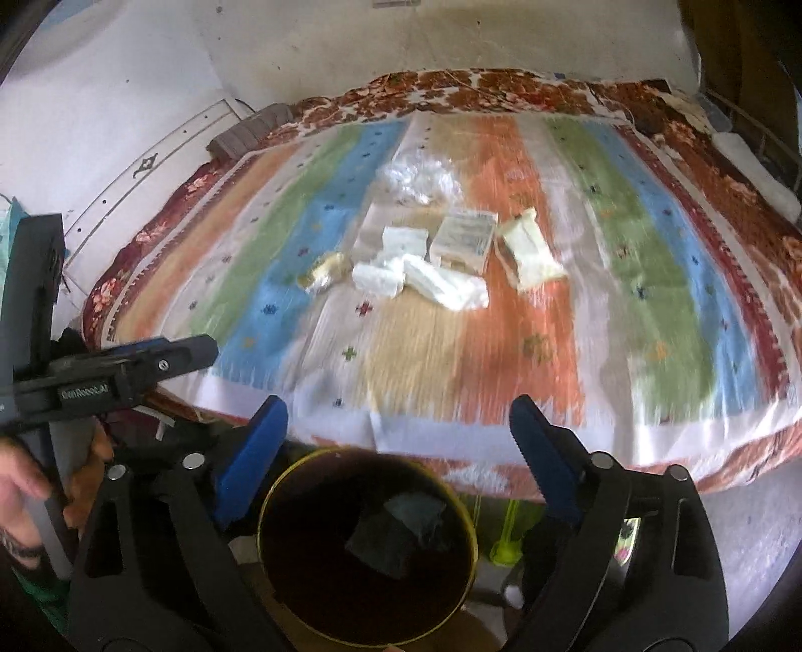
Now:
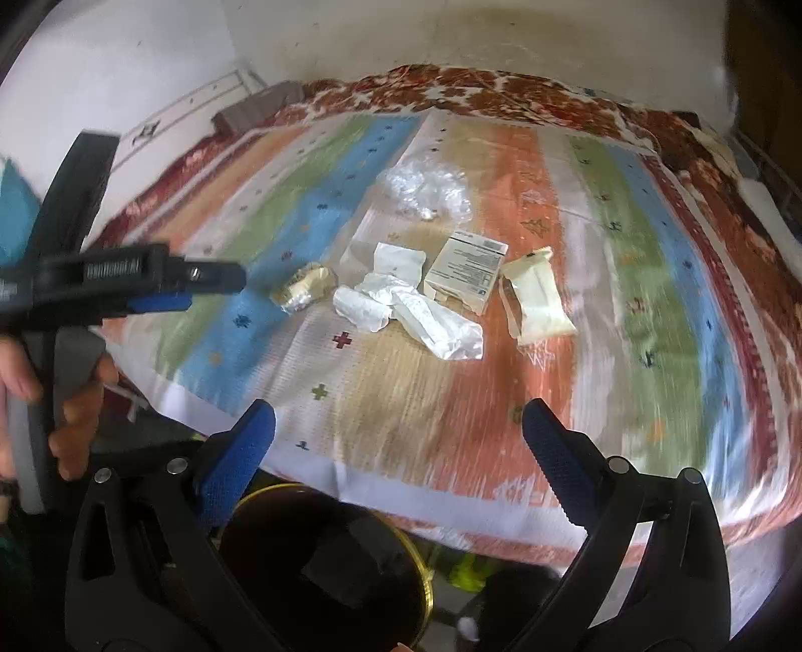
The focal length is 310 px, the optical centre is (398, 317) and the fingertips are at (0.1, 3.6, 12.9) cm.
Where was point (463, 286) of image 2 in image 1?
[464, 249]
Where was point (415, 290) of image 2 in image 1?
[423, 259]
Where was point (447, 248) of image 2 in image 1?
[445, 223]
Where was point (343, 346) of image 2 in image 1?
[365, 313]
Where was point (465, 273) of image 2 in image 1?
[464, 239]
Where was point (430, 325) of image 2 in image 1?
[440, 284]
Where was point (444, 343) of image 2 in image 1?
[454, 298]
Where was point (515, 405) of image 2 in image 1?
[524, 339]
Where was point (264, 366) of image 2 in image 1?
[295, 342]
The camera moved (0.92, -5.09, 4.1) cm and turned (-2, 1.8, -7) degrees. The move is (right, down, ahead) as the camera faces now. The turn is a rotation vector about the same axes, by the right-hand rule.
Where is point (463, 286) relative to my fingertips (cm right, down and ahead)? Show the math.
Same point in image 1: (464, 249)
Lens distortion: small
With the camera's turn undone = (464, 249) rotated by (2, -1.8, 7) degrees = (463, 246)
Disparity in y = 246 - 286 = -40 px
Pixels from centre = 246 - 317 = -71 px
Depth = (focal length · move down - pixels from centre · move ahead) / disparity = (310 · (-5.09) - (-71) · 4.1) / (-40) = (-1577.9 - (-291.1)) / (-40) = -1286.8 / (-40) = 32.2 cm
Right of the camera ≈ 6.9 cm
Down from the camera ≈ -3.3 cm
From the fingertips = (right, down, depth) - fingertips = (6.9, -3.3, 32.2) - (0.1, 3.6, 12.9) = (6.8, -6.9, 19.3) cm
Between the fingers? no
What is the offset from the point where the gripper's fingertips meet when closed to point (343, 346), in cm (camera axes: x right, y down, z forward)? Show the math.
Same point in image 1: (365, 313)
Lens distortion: small
With the camera's turn undone = (365, 313) rotated by (2, -1.8, 7) degrees = (356, 298)
Disparity in y = 298 - 346 = -48 px
Pixels from centre = 298 - 317 = -19 px
Depth = (focal length · move down - pixels from centre · move ahead) / disparity = (310 · (-5.09) - (-19) · 4.1) / (-48) = (-1577.9 - (-77.9)) / (-48) = -1500 / (-48) = 31.2 cm
Right of the camera = (x - centre x) · depth / focal length = (343 - 398) · 31.2 / 310 = -5.5 cm
Down from the camera = (y - centre y) · depth / focal length = (346 - 317) · 31.2 / 310 = 2.9 cm
From the fingertips = (right, down, depth) - fingertips = (-5.5, 2.9, 31.2) - (0.1, 3.6, 12.9) = (-5.6, -0.7, 18.3) cm
Between the fingers? no
